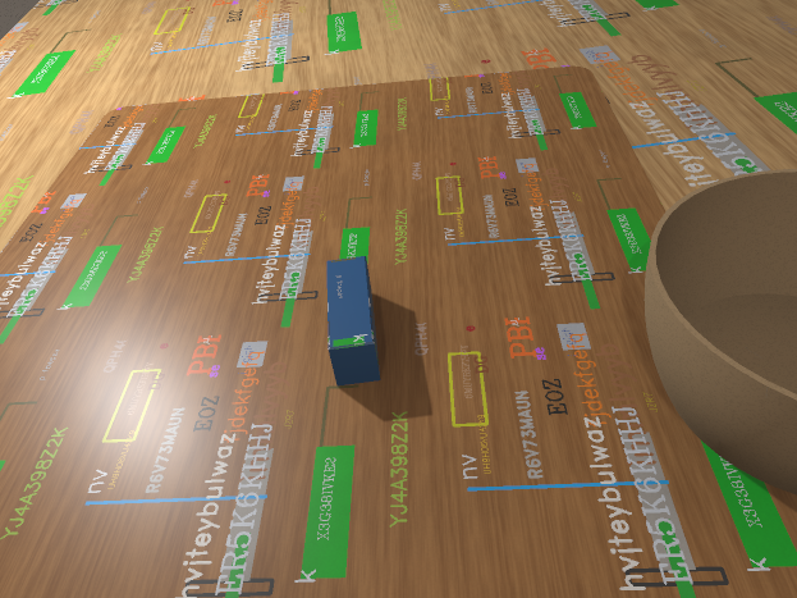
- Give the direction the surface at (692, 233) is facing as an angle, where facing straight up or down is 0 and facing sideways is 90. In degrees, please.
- 82 degrees.
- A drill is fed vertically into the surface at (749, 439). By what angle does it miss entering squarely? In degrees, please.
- 77 degrees.
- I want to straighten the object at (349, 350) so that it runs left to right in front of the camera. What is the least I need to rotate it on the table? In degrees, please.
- 84 degrees.
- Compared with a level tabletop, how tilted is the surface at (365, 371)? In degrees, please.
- 90 degrees.
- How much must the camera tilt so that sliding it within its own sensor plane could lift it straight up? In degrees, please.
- 42 degrees.
